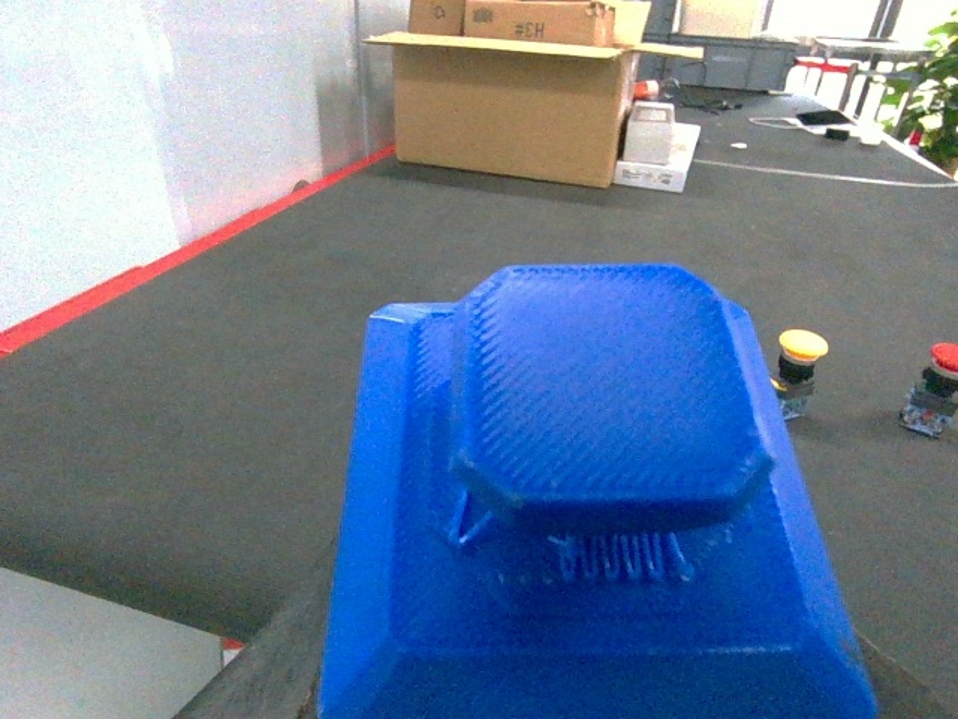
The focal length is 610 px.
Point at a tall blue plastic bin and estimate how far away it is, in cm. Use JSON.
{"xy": [580, 538], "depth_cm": 6.2}
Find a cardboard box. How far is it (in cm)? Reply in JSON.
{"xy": [647, 176], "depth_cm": 122.5}
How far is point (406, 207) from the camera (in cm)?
107.1
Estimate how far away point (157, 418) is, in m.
0.541
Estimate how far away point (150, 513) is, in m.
0.448
